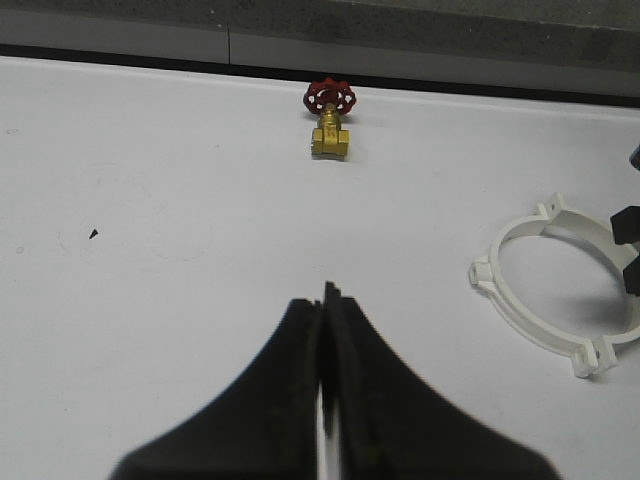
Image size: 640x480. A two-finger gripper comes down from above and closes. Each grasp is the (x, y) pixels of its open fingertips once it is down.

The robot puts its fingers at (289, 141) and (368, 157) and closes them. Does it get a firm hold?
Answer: Yes

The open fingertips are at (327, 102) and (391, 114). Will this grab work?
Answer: No

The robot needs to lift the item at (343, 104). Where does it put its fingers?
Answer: [[303, 127], [362, 145]]

